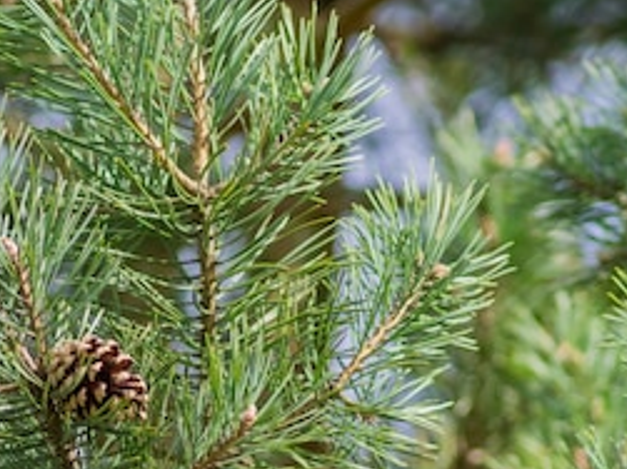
Width of the small pine cone at (96, 380) please.
Answer: Approx. 3.6 cm.
Give the 3D distance separating the conifer twig at (71, 462) and the brown twig at (106, 81).
Answer: Approx. 16.9 cm.
What depth would a depth sensor at the camera report for the brown twig at (106, 81)?
Answer: Approx. 118.1 cm.
